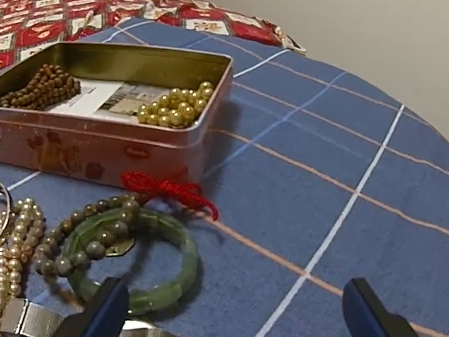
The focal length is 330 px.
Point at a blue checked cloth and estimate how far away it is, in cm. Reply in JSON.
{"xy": [329, 184], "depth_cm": 23.6}
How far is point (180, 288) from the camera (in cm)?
14.6
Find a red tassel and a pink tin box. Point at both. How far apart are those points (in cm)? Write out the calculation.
Red tassel: at (187, 194), depth ≈ 18.4 cm
Pink tin box: at (56, 141), depth ≈ 19.0 cm
Difference across the image ≈ 9.6 cm
Depth difference = 19.0 - 18.4 = 0.6 cm
Total distance = √(difference across the image² + depth difference²) = √(9.6² + 0.6²) = 9.6 cm
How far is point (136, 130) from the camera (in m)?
0.179
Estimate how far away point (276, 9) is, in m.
1.654
